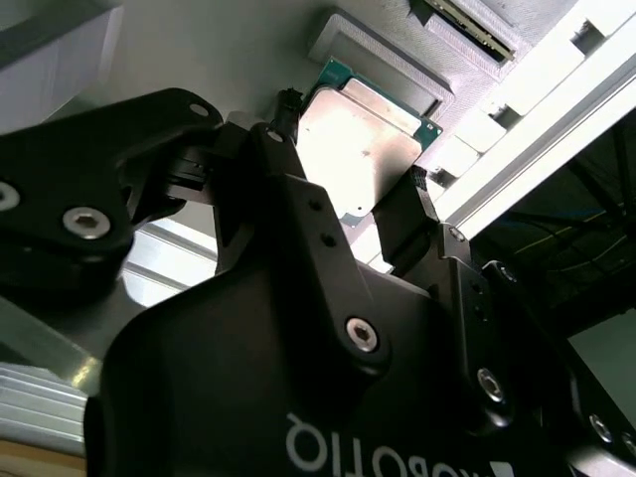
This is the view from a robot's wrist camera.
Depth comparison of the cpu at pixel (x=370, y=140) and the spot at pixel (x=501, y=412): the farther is the cpu at pixel (x=370, y=140).
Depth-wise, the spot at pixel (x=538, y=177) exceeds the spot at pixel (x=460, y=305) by 0.106m.
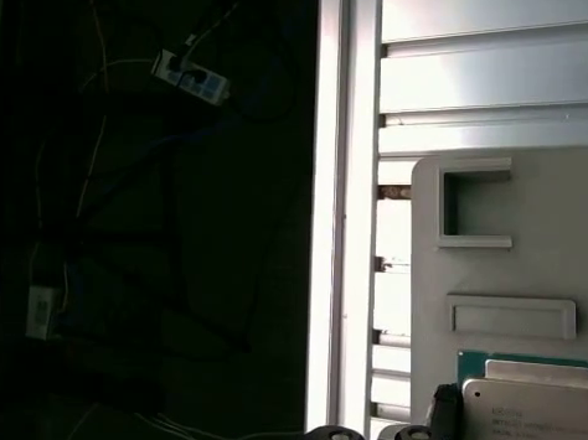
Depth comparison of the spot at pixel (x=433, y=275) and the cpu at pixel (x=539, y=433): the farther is the spot at pixel (x=433, y=275).
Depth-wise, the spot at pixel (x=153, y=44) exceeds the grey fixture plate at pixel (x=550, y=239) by 0.907m.
